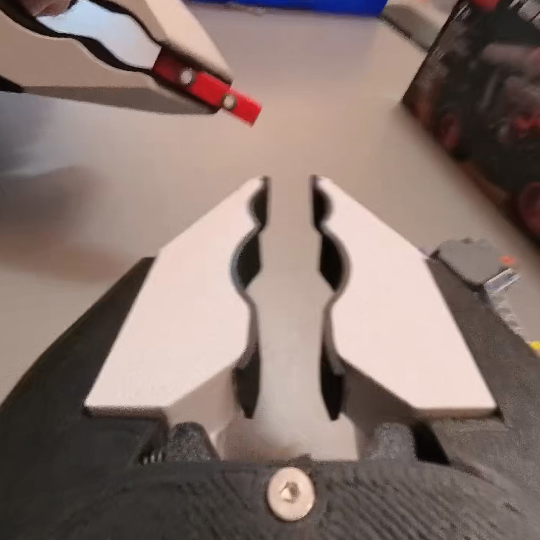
1. Depth estimate for pixel 332,31, please. Roughly is fine. Say it as you would aloud.
forty-two centimetres
2. how much behind pixel 114,426 is pixel 79,297
Roughly is fine. Say it as you would aloud.
eleven centimetres
3. Can you tell me which is farther away, pixel 240,233 or pixel 10,380?
pixel 10,380
4. How much is the distance from pixel 492,321 to pixel 10,380? Roughly is fine. Say it as you would aloud.
sixteen centimetres
5. Is the distance from the camera to pixel 276,396 greater than the distance to pixel 492,321? Write 1 for yes and 0 for no.
1
6. Please compute the straight-line distance between pixel 276,396 and pixel 79,297. Roughly is fine. Say it as you would aloud.
ten centimetres
7. Report the point-to-point distance between pixel 114,426 and pixel 240,233. Roughly is fine. Say it as you would aloud.
five centimetres
